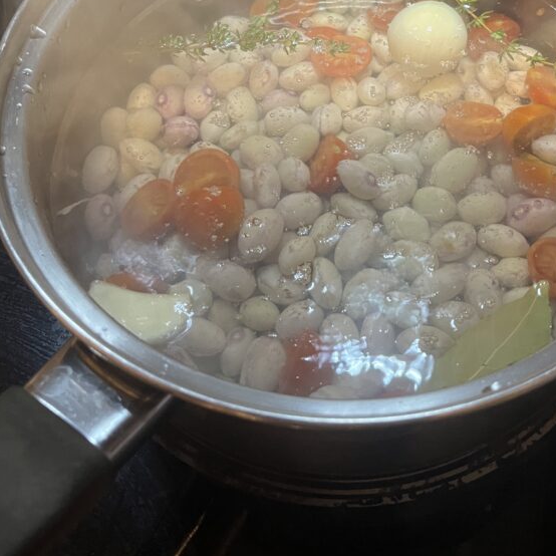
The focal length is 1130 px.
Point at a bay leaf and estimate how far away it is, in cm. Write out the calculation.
Location: (497, 339)
Edges: (430, 386), (549, 305)
Apparent size = √((549 − 430)² + (386 − 305)²) = 144 px
Physical size ≈ 3.6 cm
Distance = focal length × physical size / apparent size = 1130 × 3.6 / 144 = 28.2 cm
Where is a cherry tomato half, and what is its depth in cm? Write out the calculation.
Location: (210, 215)
Edges: (177, 227), (243, 203)
Apparent size = √((243 − 177)² + (227 − 203)²) = 70 px
Physical size ≈ 1.9 cm
Distance = focal length × physical size / apparent size = 1130 × 1.9 / 70 = 30.7 cm
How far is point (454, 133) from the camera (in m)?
0.32
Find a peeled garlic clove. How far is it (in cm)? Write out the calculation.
Location: (144, 311)
Edges: (89, 293), (187, 325)
Apparent size = √((187 − 89)² + (325 − 293)²) = 103 px
Physical size ≈ 2.6 cm
Distance = focal length × physical size / apparent size = 1130 × 2.6 / 103 = 28.5 cm
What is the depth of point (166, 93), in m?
0.33
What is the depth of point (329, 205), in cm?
30.9
